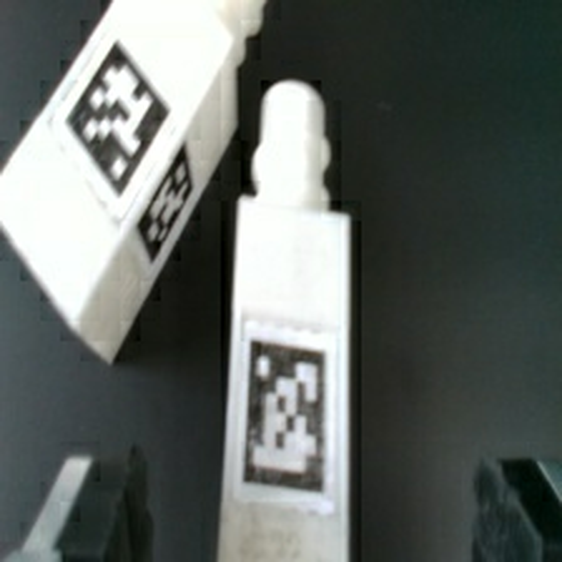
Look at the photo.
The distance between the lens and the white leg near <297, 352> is 4 in.
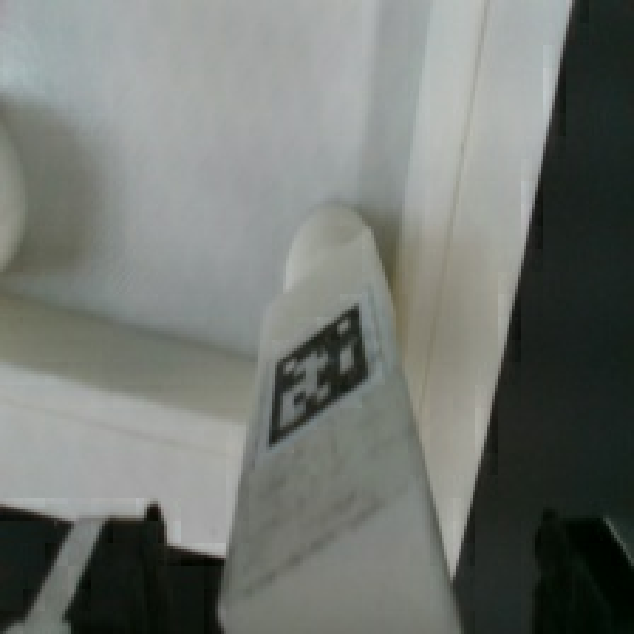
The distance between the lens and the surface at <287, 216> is 6 in.
